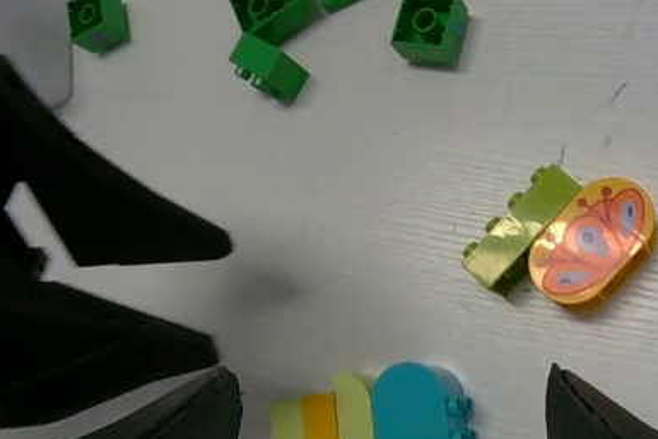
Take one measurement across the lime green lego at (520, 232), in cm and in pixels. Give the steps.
Actual size ≈ 6.2 cm
Edge pixels: (479, 279), (569, 178)
Size in the image = √((569 − 479)² + (279 − 178)²) = 135 px
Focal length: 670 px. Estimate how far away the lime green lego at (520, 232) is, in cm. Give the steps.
Distance from the camera = focal length × actual size / size in the image = 670 × 6.2 / 135 = 30.8 cm
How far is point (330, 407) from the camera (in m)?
0.338
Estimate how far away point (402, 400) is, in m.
0.324
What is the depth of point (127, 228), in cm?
30.5
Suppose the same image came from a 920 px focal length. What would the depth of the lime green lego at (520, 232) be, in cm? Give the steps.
Distance from the camera = focal length × actual size / size in the image = 920 × 6.2 / 135 = 42.3 cm
